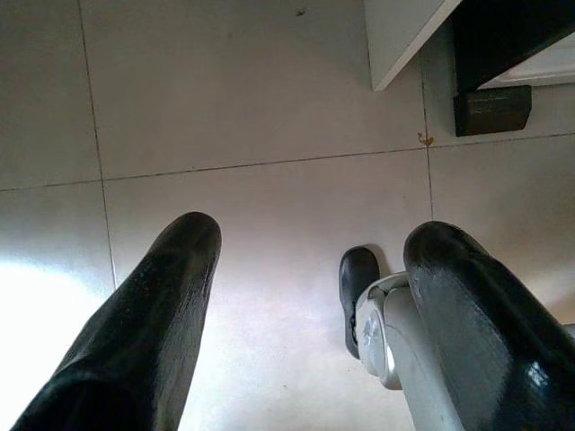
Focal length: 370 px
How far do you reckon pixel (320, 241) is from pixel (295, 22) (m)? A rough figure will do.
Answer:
~0.37 metres
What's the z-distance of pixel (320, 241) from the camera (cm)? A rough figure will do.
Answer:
~62 centimetres
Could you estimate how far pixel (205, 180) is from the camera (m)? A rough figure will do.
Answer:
~0.62 metres
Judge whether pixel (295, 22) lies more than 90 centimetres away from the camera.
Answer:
nope
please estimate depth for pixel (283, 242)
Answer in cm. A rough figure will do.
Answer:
~62 centimetres
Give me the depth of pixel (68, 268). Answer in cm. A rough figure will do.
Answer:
~63 centimetres
